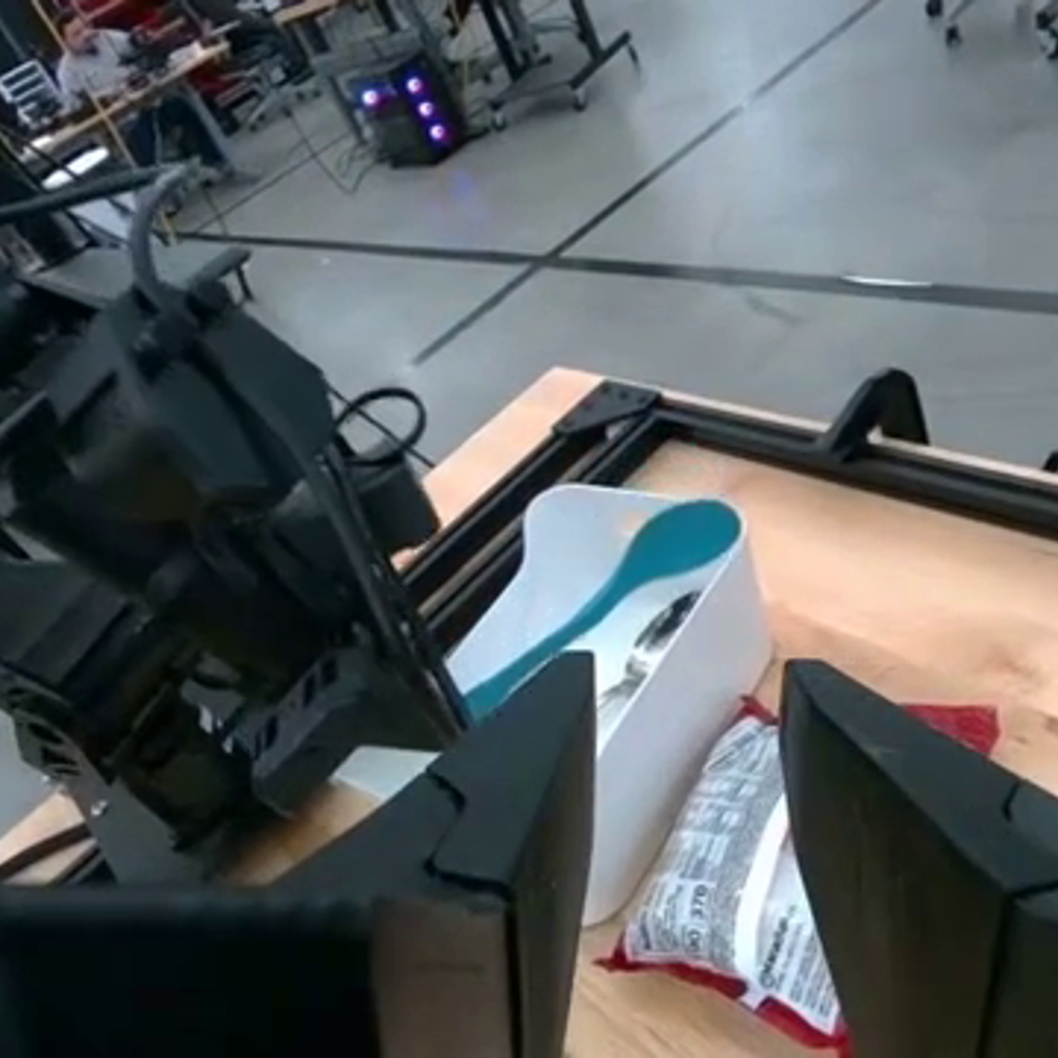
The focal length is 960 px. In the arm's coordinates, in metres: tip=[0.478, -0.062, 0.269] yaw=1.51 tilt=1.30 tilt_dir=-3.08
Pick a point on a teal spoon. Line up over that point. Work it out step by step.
Teal spoon: at (609, 577)
Spot straight below the gripper: below the picture
Error right in the picture ≈ -0.109 m
Error up in the picture ≈ 0.334 m
Picture right, in the arm's axes = (cos(yaw), sin(yaw)) = (cos(1.51), sin(1.51)) = (0.061, 0.998)
Picture up, in the arm's axes = (-sin(yaw), cos(yaw)) = (-0.998, 0.061)
Move = error right · picture right + error up · picture up = -0.109 · (0.061, 0.998) + 0.334 · (-0.998, 0.061) = (-0.340, -0.088) m
Target = tip + move = (0.478, -0.062) + (-0.340, -0.088) = (0.138, -0.150) m
Distance to move = √((-0.340)² + (-0.088)²) = 0.351 m
Lined up before the move (within 0.02 m)? 0.351 ≥ 0.02, so no
